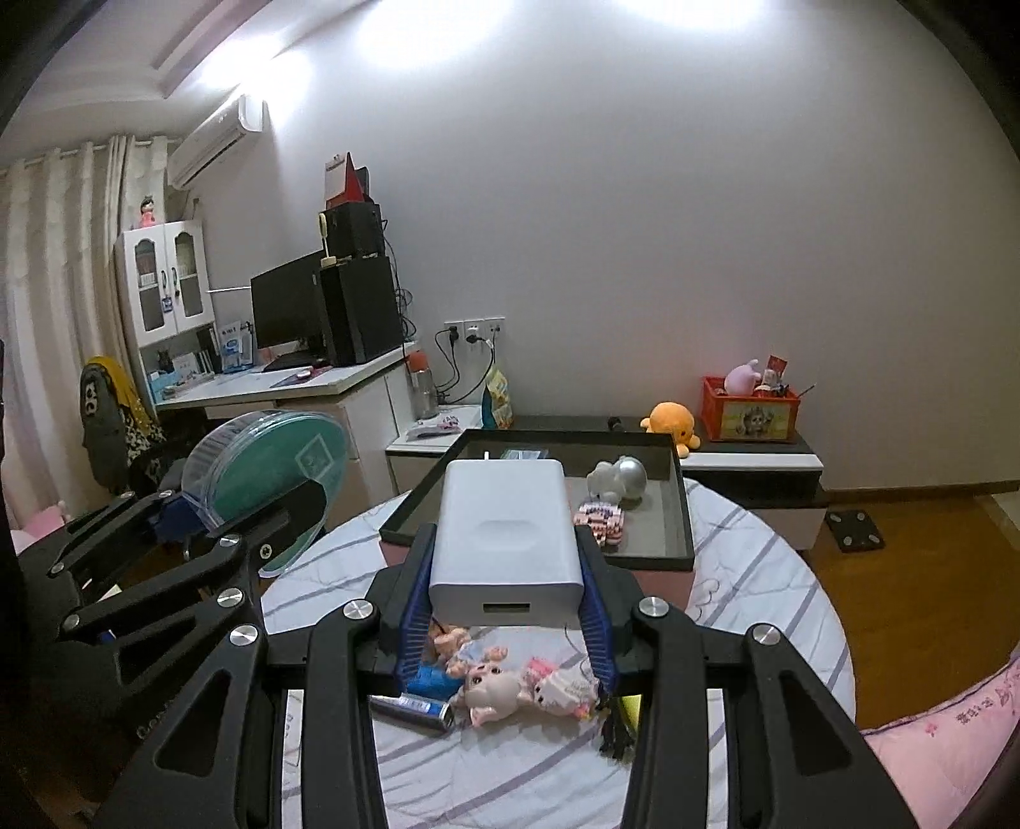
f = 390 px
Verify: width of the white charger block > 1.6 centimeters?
yes
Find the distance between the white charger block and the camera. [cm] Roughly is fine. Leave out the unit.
10
